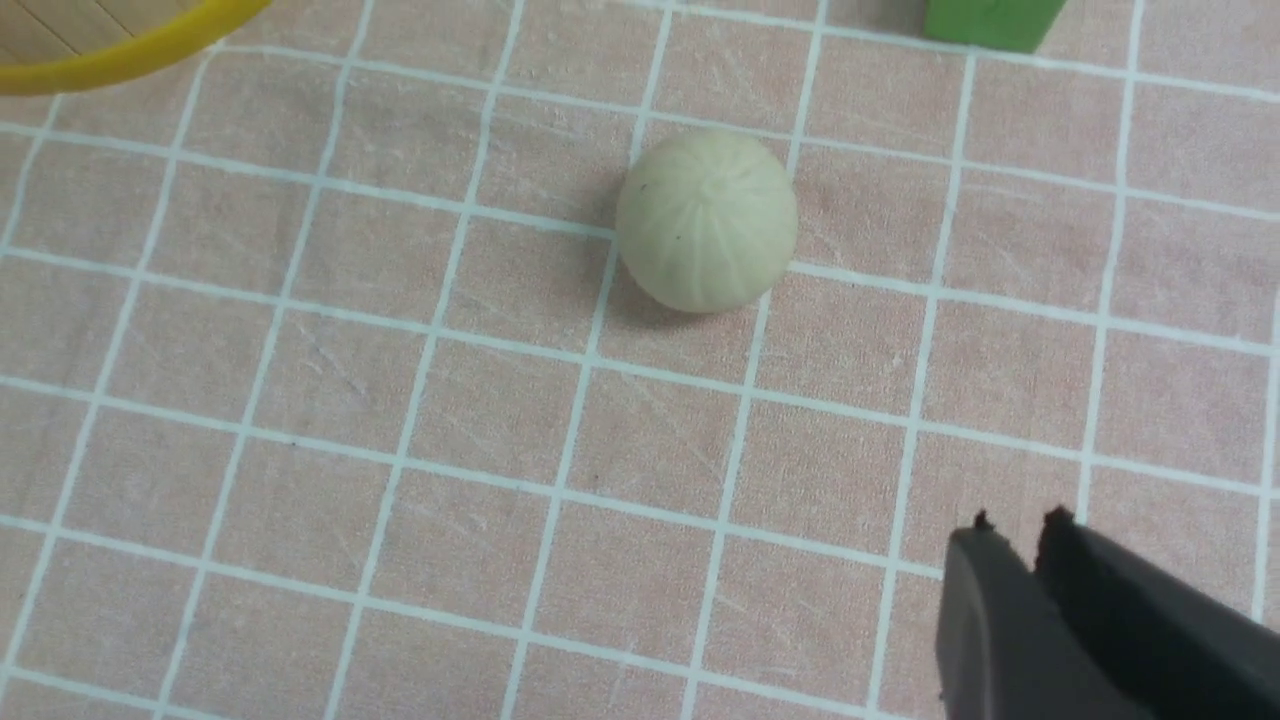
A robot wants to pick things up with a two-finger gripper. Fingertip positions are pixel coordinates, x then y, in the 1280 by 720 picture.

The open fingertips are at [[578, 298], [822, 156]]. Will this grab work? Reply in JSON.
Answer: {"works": true}

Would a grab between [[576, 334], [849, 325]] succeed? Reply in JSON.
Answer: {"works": false, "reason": "slips"}

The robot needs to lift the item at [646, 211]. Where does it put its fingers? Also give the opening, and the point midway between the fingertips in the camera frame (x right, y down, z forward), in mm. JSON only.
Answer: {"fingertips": [[584, 247], [832, 229]], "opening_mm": 76, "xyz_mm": [15, -42, 277]}

